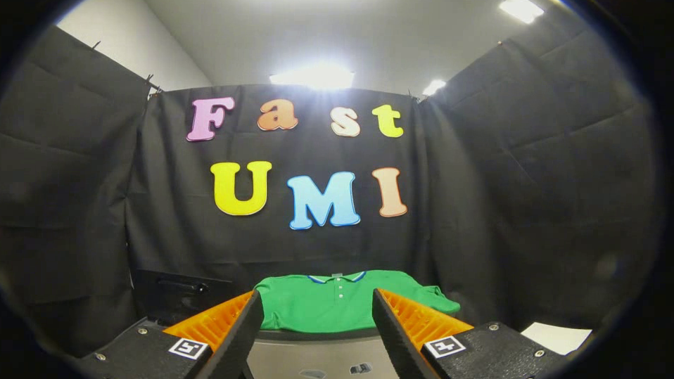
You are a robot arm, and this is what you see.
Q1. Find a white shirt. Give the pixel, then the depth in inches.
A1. I don't see the white shirt anywhere in the frame.

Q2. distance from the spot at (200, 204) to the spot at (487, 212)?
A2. approx. 52.4 inches

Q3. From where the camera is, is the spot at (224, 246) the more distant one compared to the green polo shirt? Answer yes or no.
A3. yes

